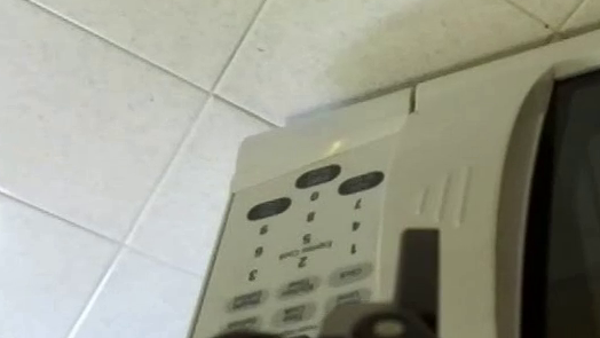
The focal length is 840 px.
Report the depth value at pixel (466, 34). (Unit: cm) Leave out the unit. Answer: 35.6
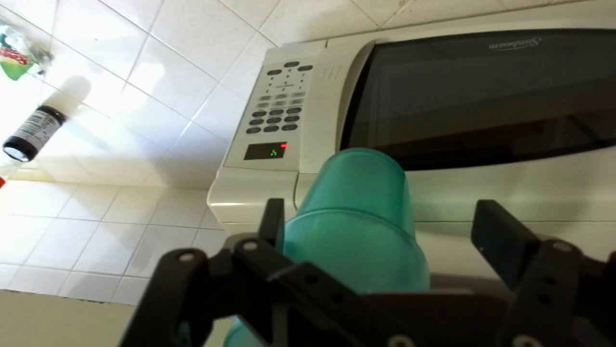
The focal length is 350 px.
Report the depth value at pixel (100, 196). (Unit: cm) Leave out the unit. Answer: 78.9
